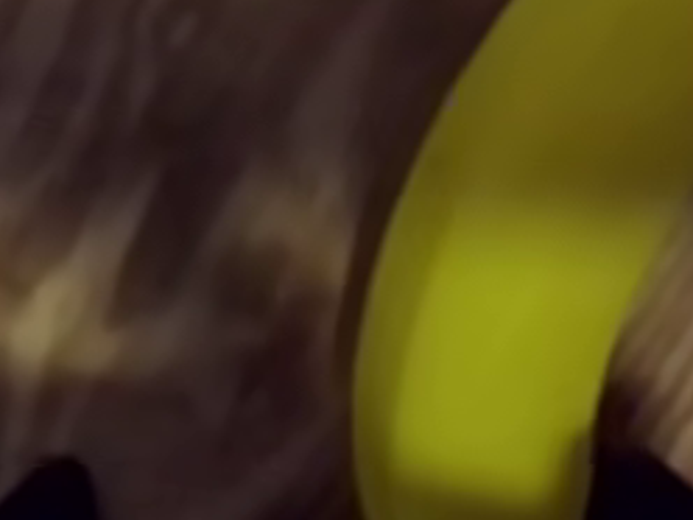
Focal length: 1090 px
From the viewpoint of this photo, the spot at (x=99, y=471) is 179 mm away.
From the viewpoint of this photo, the spot at (x=663, y=306) is 164 mm away.
Subtracting the depth of the spot at (x=540, y=303) from that of the spot at (x=188, y=32) gives 25 mm.
The distance of the spot at (x=99, y=471) from the spot at (x=663, y=306) is about 97 mm.
The distance from the spot at (x=146, y=266) to the spot at (x=188, y=32) is 38 mm.
The spot at (x=224, y=174) is at a depth of 168 mm.
The camera sees the spot at (x=146, y=266) at a depth of 171 mm.
